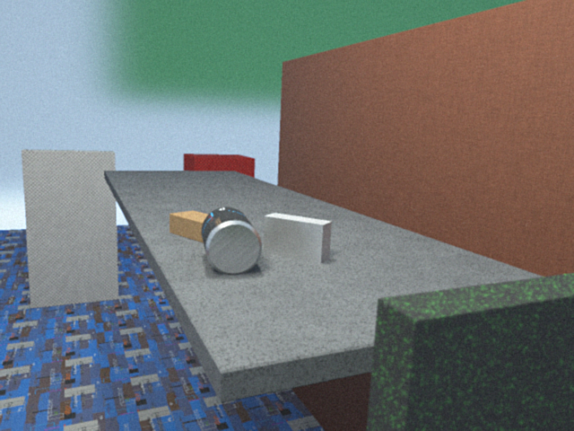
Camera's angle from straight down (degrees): 79 degrees
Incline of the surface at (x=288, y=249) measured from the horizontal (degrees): 90 degrees
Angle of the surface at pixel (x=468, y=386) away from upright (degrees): 0 degrees
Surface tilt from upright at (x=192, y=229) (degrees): 0 degrees
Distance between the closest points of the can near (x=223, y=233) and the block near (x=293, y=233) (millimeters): 24 mm
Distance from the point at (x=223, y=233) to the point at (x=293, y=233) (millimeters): 139 mm
